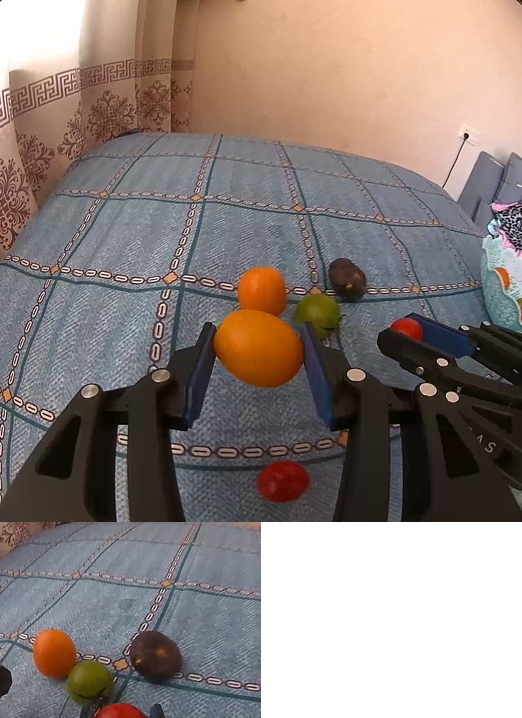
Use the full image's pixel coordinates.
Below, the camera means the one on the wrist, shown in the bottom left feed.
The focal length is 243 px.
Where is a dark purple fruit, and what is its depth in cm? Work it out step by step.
Pixel: (156, 657)
Edge pixels: (135, 636), (174, 675)
Size in pixels = √((174 − 135)² + (675 − 636)²) = 55 px
Actual size ≈ 4.2 cm
Distance from the camera = focal length × actual size ÷ size in pixels = 243 × 4.2 ÷ 55 = 18.6 cm
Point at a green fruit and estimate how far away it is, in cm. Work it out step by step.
Pixel: (90, 683)
Edge pixels: (70, 670), (109, 696)
Size in pixels = √((109 − 70)² + (696 − 670)²) = 47 px
Actual size ≈ 3.4 cm
Distance from the camera = focal length × actual size ÷ size in pixels = 243 × 3.4 ÷ 47 = 17.6 cm
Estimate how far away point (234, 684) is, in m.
0.171
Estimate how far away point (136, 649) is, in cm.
18.5
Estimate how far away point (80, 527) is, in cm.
49.9
